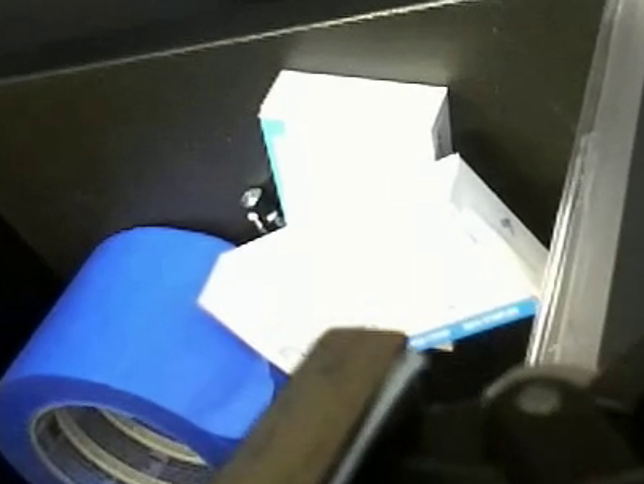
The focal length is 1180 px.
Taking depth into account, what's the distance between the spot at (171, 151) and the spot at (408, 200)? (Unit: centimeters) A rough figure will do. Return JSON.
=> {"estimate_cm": 10}
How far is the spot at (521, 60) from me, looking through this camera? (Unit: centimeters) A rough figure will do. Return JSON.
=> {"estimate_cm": 35}
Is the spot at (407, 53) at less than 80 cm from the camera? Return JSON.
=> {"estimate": true}
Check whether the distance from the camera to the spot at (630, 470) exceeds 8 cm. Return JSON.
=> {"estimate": true}
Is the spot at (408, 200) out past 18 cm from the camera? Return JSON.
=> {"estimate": true}
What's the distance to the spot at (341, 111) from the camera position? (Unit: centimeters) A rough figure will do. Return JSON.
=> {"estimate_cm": 38}
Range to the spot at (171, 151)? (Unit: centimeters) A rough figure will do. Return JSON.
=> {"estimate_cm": 44}
